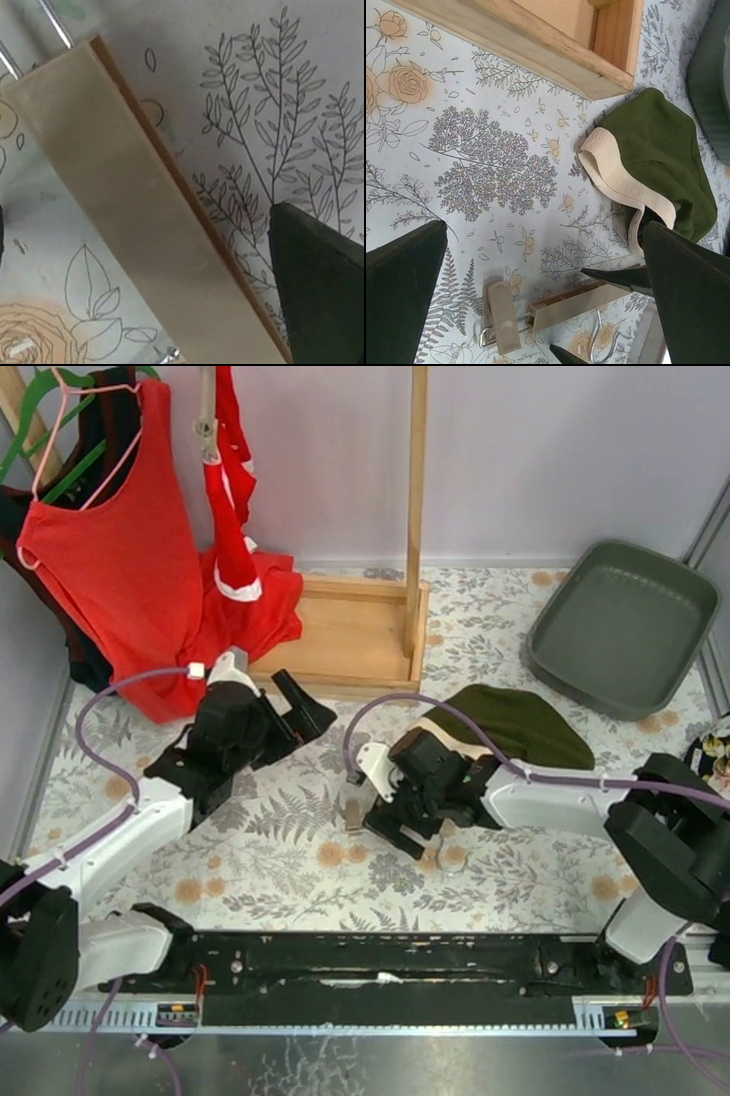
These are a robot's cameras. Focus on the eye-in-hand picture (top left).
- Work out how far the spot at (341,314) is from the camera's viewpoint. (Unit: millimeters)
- I'd say 99 mm.
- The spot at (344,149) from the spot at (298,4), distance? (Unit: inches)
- Best guess: 1.7 in.
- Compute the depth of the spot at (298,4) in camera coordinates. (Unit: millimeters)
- Depth: 140 mm.
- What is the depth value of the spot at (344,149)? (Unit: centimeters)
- Around 15.7 cm.
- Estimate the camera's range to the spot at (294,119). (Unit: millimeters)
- It's roughly 152 mm from the lens.
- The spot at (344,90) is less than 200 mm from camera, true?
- Yes.
